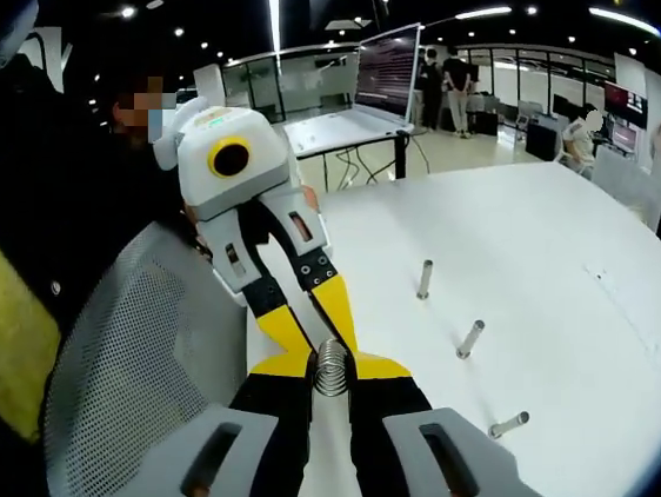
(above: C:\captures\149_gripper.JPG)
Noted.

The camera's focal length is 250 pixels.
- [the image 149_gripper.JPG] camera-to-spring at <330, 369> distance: 11.1cm.
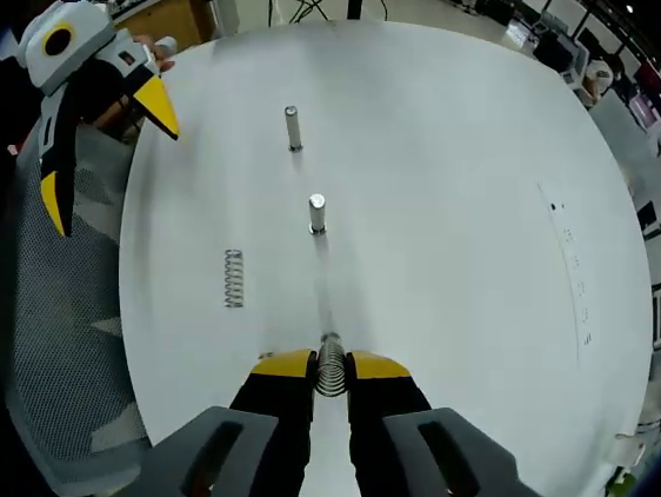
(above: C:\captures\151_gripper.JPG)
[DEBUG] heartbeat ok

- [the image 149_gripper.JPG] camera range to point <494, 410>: 17.1cm.
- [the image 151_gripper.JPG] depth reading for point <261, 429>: 5.1cm.
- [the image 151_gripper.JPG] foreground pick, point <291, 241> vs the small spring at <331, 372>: The small spring at <331, 372>.
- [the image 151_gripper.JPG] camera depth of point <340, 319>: 21.1cm.
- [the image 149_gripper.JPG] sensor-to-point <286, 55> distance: 412.1cm.
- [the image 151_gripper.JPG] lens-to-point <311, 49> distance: 31.7cm.
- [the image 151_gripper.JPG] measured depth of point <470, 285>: 22.2cm.
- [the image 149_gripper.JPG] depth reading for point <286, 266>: 39.5cm.
